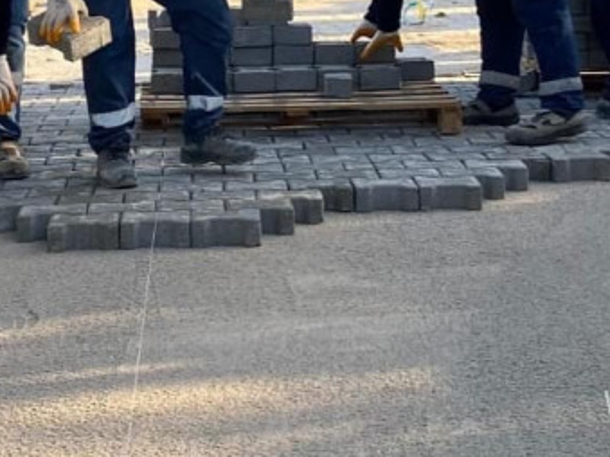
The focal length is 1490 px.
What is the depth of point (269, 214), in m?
5.617
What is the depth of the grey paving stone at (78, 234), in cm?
544.5
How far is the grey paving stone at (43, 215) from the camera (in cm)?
561.7
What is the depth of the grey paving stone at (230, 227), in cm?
546.1
